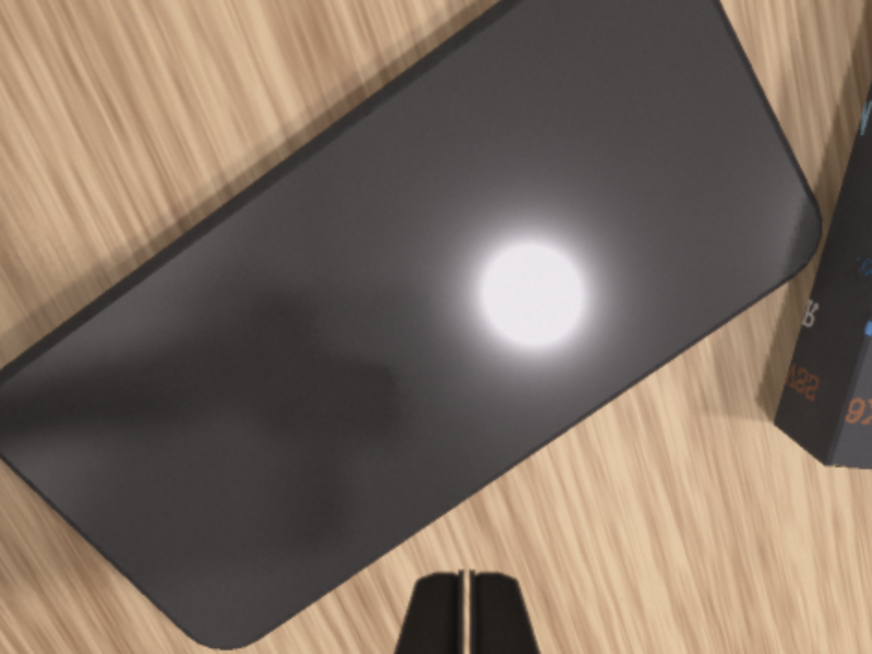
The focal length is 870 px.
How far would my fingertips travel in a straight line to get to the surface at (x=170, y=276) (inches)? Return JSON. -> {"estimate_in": 3}
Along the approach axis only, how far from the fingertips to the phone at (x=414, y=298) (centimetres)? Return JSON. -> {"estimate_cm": 6}
